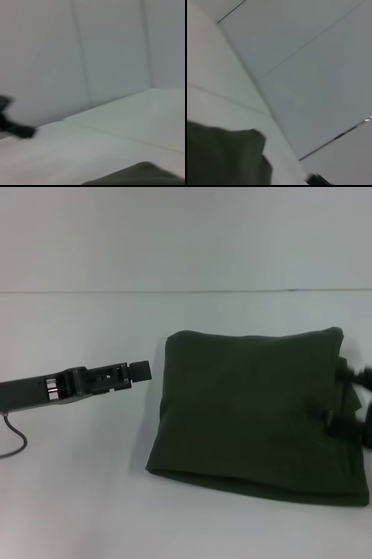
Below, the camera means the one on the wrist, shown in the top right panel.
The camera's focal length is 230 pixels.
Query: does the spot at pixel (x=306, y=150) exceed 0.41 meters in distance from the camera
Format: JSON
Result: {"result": true}
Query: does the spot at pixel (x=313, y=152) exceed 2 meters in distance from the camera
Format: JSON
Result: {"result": false}
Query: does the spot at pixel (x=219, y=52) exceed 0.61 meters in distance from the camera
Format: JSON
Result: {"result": true}
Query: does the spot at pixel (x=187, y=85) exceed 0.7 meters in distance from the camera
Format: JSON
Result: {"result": false}
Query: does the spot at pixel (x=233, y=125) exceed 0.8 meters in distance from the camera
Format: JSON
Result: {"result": false}
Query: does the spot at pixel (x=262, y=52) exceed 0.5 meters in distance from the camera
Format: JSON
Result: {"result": true}
